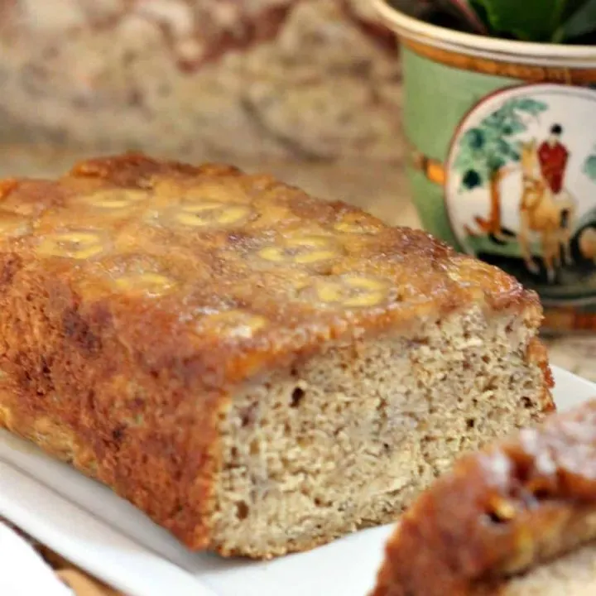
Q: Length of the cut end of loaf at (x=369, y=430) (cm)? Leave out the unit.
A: 10.3
